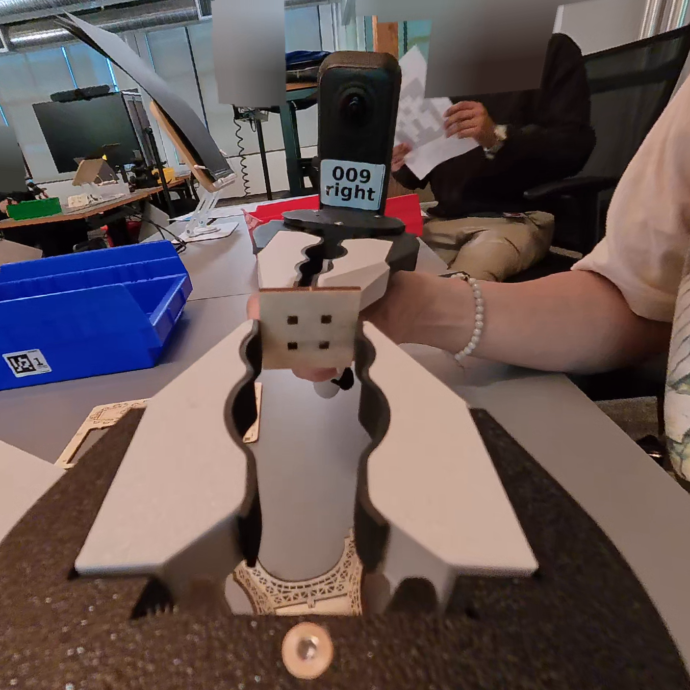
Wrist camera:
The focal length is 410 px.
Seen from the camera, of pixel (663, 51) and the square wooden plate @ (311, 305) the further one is pixel (663, 51).
